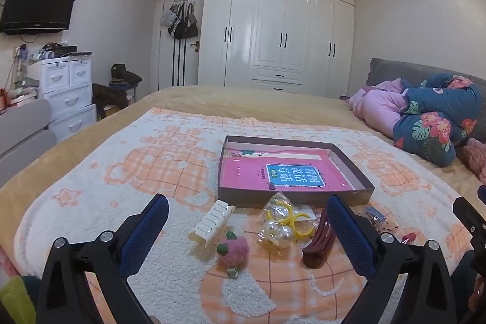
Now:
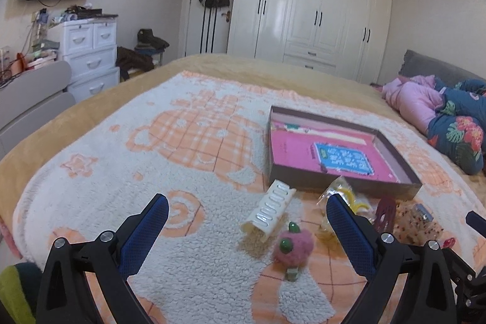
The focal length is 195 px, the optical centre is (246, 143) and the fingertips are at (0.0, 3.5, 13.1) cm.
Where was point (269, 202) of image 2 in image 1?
[210, 217]
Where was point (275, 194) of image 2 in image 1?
[215, 211]
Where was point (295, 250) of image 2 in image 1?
[230, 253]
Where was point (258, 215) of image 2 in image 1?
[200, 227]
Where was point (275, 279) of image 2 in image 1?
[219, 277]
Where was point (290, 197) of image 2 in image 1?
[229, 212]
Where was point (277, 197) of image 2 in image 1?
[217, 212]
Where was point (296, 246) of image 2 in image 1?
[231, 249]
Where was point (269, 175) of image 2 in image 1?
[217, 197]
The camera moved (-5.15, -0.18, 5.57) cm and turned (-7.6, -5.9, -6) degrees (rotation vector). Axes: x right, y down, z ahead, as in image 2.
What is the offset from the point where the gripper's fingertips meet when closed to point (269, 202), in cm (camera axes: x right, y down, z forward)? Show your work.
In image 1: (210, 217)
Lens distortion: too large to triangulate
Depth by eye: about 18.6 cm
Right of the camera: about 2.3 cm
Down from the camera: about 5.8 cm
From the fingertips = (right, down, depth) - fingertips = (2.3, 5.8, 18.6) - (0.0, 3.5, 13.1) = (2.3, 2.3, 5.5) cm
Would the fingertips close on that exact spot? no
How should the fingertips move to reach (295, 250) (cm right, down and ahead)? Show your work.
In image 1: (230, 253)
Lens distortion: too large to triangulate
Depth by eye: about 14.9 cm
Right of the camera: about 4.4 cm
Down from the camera: about 9.5 cm
From the fingertips = (right, down, depth) - fingertips = (4.4, 9.5, 14.9) - (0.0, 3.5, 13.1) = (4.4, 6.0, 1.8) cm
Would the fingertips close on that exact spot? no
